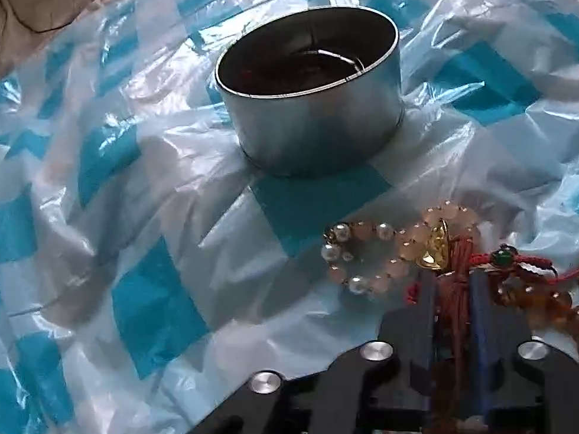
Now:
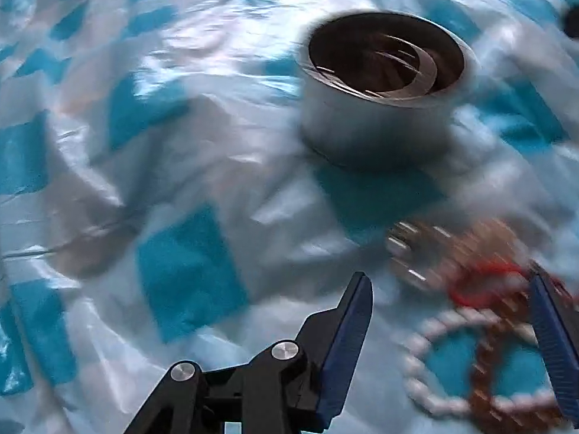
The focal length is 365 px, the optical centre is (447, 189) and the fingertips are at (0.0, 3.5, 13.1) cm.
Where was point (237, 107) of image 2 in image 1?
[183, 140]
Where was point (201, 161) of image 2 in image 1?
[152, 198]
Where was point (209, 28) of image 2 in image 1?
[163, 73]
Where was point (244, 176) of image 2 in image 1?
[189, 204]
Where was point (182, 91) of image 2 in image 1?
[135, 137]
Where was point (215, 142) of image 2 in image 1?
[163, 177]
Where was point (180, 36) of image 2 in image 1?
[136, 88]
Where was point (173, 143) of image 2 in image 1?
[130, 187]
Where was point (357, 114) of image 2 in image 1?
[285, 118]
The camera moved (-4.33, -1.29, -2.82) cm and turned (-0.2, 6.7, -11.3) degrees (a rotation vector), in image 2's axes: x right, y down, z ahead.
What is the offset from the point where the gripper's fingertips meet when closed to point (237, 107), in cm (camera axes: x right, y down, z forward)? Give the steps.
Match in image 1: (183, 140)
Lens distortion: too large to triangulate
Depth by eye ≈ 17.9 cm
Right of the camera ≈ -11.9 cm
Down from the camera ≈ -4.7 cm
Offset = (right, down, depth) - fingertips = (-11.9, -4.7, 17.9) - (0.0, 3.5, 13.1) = (-11.9, -8.2, 4.8) cm
Would the fingertips close on that exact spot? no
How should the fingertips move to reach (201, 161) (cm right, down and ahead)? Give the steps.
Match in image 1: (152, 198)
Lens distortion: too large to triangulate
Depth by eye ≈ 15.7 cm
Right of the camera ≈ -12.7 cm
Down from the camera ≈ -1.4 cm
Offset = (right, down, depth) - fingertips = (-12.7, -1.4, 15.7) - (0.0, 3.5, 13.1) = (-12.7, -4.9, 2.6) cm
Would the fingertips close on that exact spot? no
